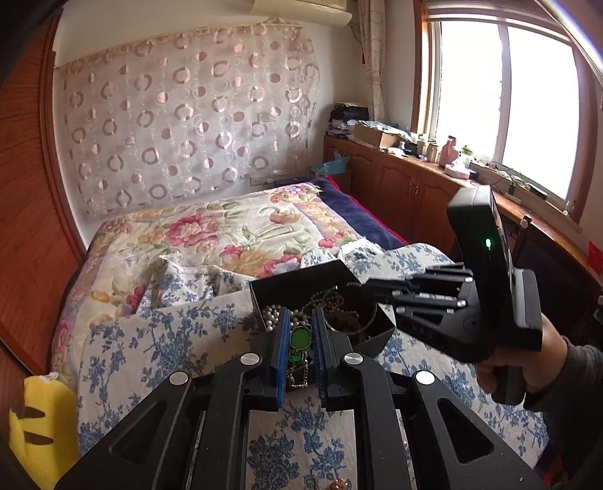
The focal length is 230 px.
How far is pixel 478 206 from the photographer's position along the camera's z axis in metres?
0.101

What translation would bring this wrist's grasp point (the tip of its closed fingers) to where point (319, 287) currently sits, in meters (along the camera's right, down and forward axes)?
(0.026, 0.008, 0.192)

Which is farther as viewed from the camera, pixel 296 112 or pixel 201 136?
pixel 296 112

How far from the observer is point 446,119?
4.522ft

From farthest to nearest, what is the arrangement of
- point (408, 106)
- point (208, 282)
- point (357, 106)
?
point (357, 106) → point (408, 106) → point (208, 282)

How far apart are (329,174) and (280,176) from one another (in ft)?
1.668

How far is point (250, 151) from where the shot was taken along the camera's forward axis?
1.854m

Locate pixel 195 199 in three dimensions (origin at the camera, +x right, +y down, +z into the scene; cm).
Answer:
(-93.7, -50.6, 186.2)

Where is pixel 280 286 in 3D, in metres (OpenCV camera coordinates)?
(-0.027, 0.038, 0.295)

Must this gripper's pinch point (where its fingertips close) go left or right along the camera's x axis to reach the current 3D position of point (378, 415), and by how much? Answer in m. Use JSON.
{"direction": "right", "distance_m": 0.021}

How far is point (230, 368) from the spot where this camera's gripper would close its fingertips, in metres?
0.062

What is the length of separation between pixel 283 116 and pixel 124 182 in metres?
1.490

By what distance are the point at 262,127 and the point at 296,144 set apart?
1.169 ft

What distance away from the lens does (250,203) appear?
1.239m

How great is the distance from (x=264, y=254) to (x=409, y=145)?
1483 mm

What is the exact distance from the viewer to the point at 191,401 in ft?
0.200

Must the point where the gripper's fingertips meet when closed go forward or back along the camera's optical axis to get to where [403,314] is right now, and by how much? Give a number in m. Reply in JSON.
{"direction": "forward", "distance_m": 0.035}

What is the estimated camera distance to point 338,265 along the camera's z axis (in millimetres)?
311

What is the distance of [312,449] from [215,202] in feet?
4.190

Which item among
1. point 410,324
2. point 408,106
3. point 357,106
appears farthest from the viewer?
point 357,106

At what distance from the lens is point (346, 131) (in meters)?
1.865

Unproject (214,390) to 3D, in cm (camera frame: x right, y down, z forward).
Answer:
(-2.8, 4.3, 6.1)

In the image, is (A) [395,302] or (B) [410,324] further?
(A) [395,302]

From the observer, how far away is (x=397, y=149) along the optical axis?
1527mm

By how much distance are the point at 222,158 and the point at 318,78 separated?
3.807 ft

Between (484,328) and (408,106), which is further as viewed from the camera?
(408,106)

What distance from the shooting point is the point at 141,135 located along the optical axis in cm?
132.3
